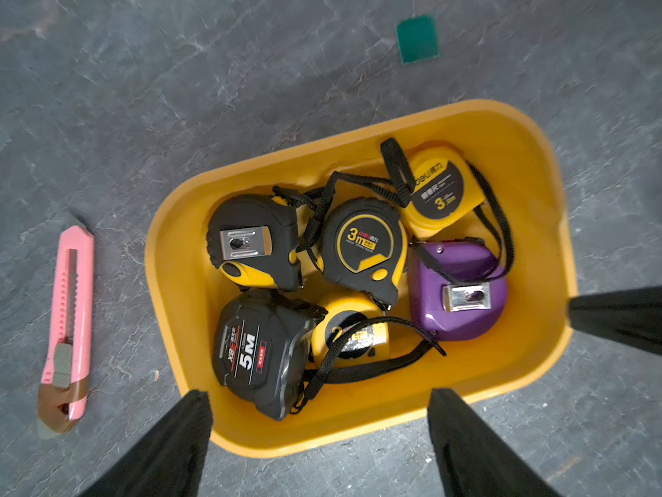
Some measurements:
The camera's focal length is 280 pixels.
(1) What translation of the gripper, in its own frame, lands the fingertips on the tape measure at (252, 237)?
[1] left by 0.041 m, up by 0.006 m and forward by 0.116 m
[2] right by 0.041 m, up by 0.006 m and forward by 0.116 m
Solution: 1
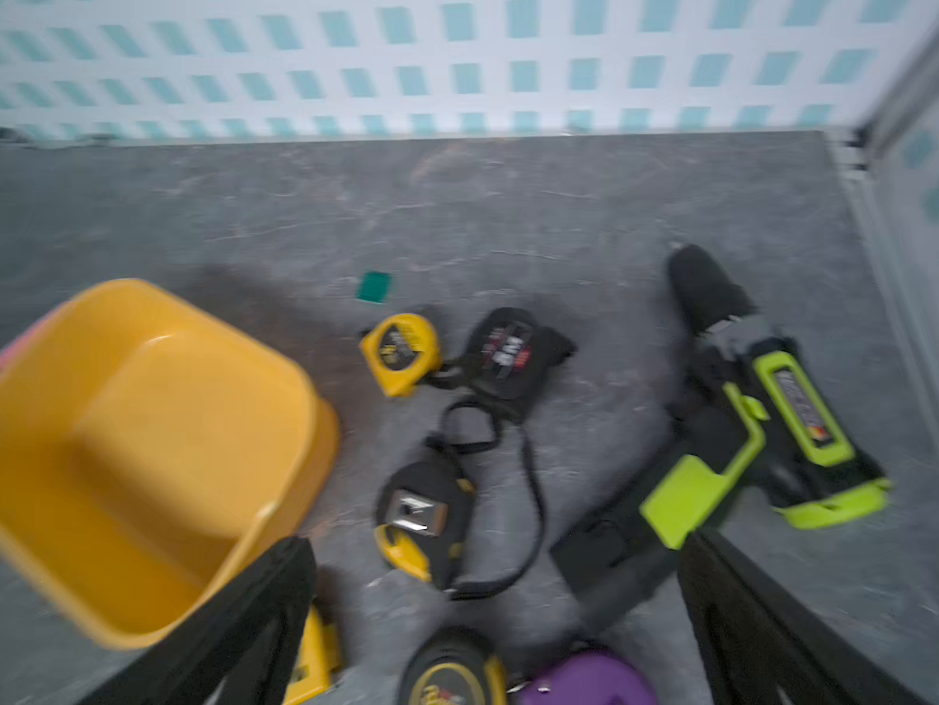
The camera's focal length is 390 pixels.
(2) What translation of the gripper, in its own frame, lands the fingertips on the tape measure at (455, 669)?
[1] left by 0.024 m, down by 0.164 m and forward by 0.058 m
[2] right by 0.024 m, up by 0.164 m and forward by 0.058 m
[3] right by 0.024 m, down by 0.164 m and forward by 0.058 m
[4] left by 0.024 m, up by 0.164 m and forward by 0.058 m
Solution: 1
